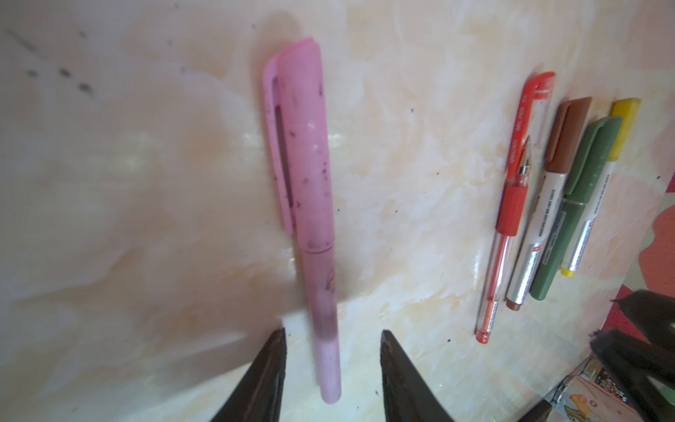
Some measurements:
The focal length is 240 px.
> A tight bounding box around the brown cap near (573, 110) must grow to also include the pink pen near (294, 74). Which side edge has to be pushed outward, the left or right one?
left
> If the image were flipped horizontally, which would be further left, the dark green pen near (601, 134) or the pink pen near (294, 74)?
the dark green pen
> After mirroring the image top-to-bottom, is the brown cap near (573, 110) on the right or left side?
right
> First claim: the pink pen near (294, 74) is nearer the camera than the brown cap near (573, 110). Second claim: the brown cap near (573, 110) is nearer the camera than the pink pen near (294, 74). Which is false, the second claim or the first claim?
the second claim
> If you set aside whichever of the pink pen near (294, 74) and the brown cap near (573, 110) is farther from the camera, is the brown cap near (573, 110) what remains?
no
